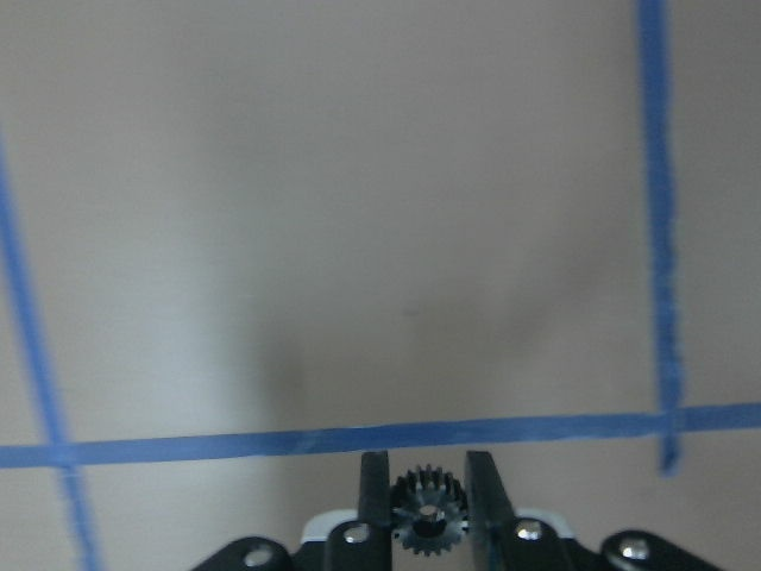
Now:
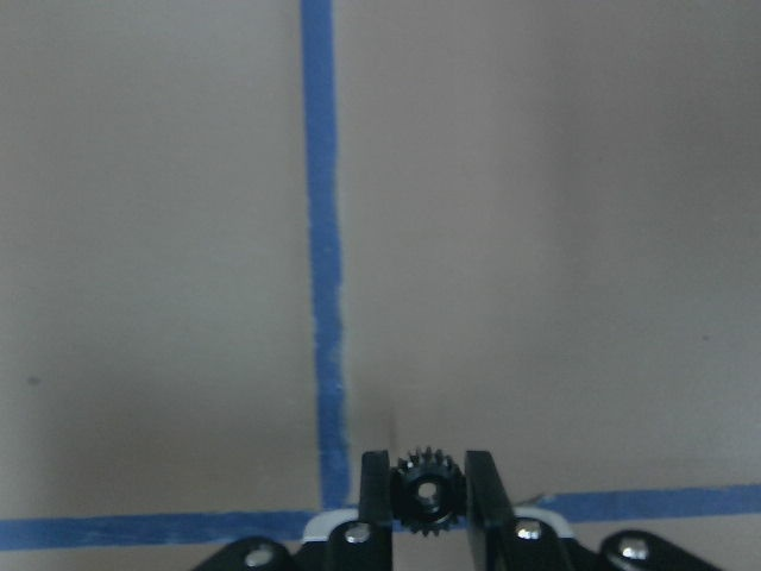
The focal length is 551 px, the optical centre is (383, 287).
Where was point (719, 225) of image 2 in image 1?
out of view
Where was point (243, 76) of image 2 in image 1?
out of view
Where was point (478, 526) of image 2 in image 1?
on the gripper
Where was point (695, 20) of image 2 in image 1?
out of view
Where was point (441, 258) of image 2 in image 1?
out of view
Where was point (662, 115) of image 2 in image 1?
out of view
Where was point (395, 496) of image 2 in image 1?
on the gripper
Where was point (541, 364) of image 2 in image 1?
out of view
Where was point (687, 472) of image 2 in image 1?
out of view
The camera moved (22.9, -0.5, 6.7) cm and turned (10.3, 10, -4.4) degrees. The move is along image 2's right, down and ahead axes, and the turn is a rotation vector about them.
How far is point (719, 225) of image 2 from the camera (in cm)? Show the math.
In image 1: out of view, so can't triangulate
Depth ≈ 18.1 cm
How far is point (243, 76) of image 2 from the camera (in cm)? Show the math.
In image 1: out of view, so can't triangulate
Depth ≈ 17.2 cm
